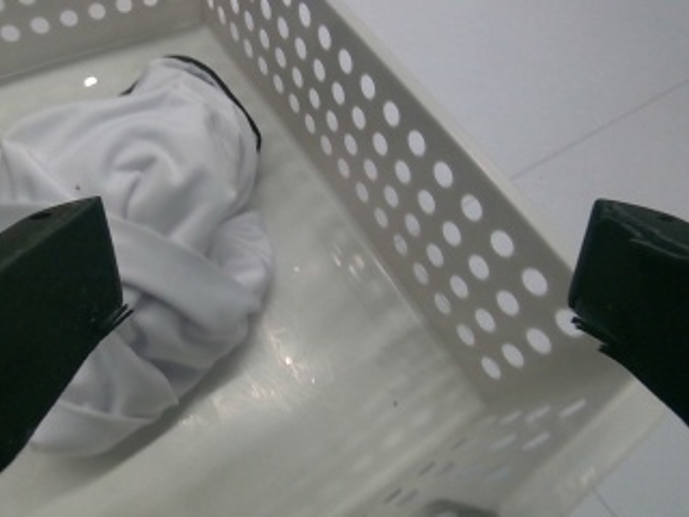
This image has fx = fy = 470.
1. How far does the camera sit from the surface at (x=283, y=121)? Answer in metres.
0.246 m
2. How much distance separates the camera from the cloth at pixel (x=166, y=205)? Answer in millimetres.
144 mm
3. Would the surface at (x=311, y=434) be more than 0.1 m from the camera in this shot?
yes
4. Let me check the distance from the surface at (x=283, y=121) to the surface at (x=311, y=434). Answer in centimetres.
15.6 cm
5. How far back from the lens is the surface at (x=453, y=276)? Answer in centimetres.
17.7 cm
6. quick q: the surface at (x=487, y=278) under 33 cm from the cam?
yes
